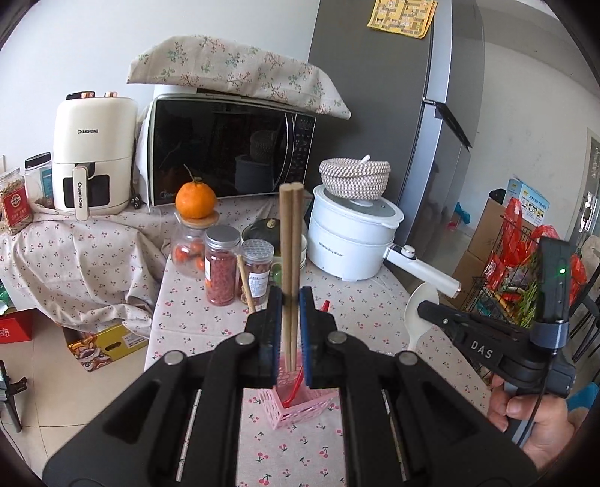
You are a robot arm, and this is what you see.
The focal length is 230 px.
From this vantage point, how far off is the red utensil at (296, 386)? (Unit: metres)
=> about 0.239 metres
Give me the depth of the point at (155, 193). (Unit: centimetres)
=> about 44.0 centimetres
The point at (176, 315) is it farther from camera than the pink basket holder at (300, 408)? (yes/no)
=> yes
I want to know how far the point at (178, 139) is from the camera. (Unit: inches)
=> about 16.5 inches
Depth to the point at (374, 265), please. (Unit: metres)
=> about 0.532 metres
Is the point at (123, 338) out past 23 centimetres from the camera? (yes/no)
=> yes
